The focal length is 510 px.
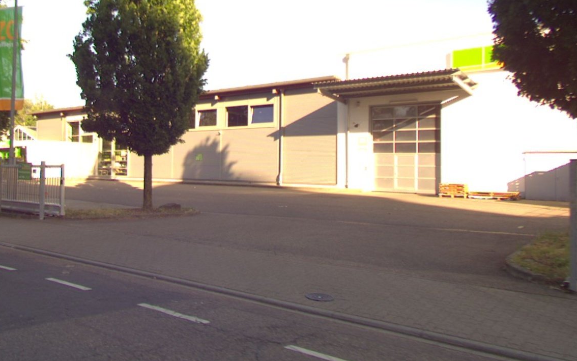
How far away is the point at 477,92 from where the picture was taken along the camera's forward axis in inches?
1080

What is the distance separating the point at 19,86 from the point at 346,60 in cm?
1982

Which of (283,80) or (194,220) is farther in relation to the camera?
(283,80)

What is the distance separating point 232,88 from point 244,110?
385 cm

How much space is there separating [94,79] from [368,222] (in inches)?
346

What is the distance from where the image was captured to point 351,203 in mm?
20757

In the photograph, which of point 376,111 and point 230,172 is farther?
point 230,172

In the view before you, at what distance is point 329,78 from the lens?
2786 centimetres

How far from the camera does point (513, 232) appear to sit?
12628mm

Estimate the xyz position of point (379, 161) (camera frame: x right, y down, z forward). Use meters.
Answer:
(5.15, -1.10, 30.47)

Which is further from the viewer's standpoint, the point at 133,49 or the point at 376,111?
the point at 376,111

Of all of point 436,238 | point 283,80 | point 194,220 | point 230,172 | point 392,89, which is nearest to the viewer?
point 436,238

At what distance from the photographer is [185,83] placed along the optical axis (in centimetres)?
1640

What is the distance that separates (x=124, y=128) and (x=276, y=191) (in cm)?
1237

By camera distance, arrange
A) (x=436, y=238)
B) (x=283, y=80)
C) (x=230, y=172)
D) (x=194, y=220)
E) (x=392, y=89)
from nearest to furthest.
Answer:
(x=436, y=238)
(x=194, y=220)
(x=392, y=89)
(x=283, y=80)
(x=230, y=172)

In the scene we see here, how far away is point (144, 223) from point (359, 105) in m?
20.2

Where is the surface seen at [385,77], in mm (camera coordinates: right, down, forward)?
(4789, -5069, 26463)

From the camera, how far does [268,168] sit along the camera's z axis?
34.4 m

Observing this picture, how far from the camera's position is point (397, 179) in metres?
29.9

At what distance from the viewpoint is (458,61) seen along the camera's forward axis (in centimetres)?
2757

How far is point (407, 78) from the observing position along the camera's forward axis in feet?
89.1

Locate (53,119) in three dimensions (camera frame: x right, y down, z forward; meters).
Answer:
(-23.75, -5.89, 48.25)

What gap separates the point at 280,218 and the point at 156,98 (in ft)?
17.4
